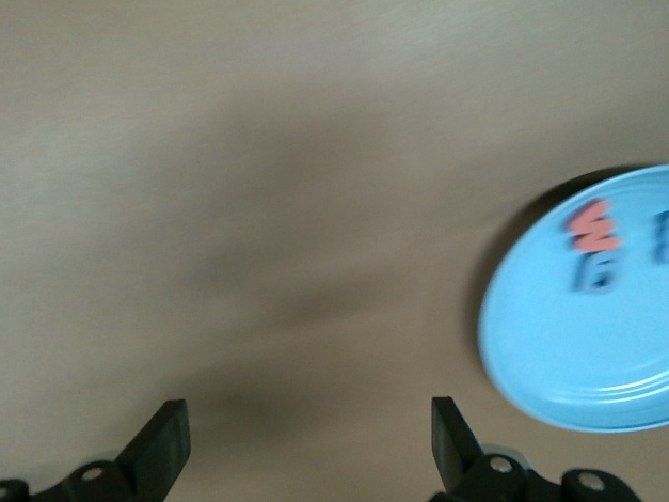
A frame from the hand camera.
Estimate the camera's range to the mid-blue plate. Answer in millimeters.
296 mm

Is the gap between the camera and the spot at pixel (300, 333) smaller than 520 mm?
yes

Where in the image do you see a red letter, and how far from the camera (in millimeters)?
(592, 224), 254 mm

